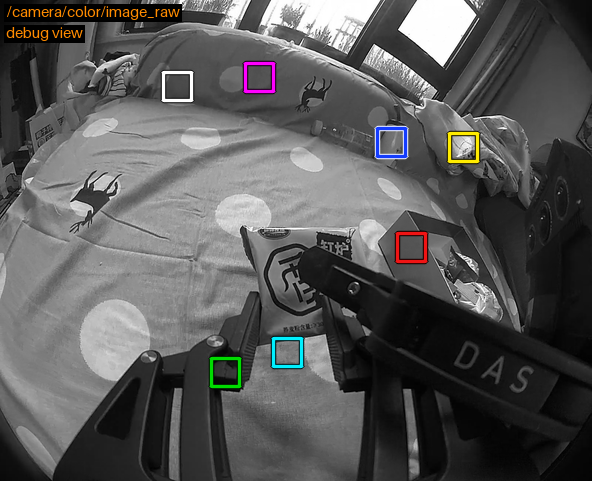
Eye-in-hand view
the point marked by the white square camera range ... 38.1 cm
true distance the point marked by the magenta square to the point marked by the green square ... 56.1 cm
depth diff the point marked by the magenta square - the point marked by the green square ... 35.7 cm
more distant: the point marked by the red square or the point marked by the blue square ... The point marked by the blue square
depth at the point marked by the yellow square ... 52.8 cm
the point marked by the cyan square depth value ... 17.9 cm
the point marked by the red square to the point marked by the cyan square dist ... 19.8 cm
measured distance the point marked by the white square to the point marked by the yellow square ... 81.9 cm
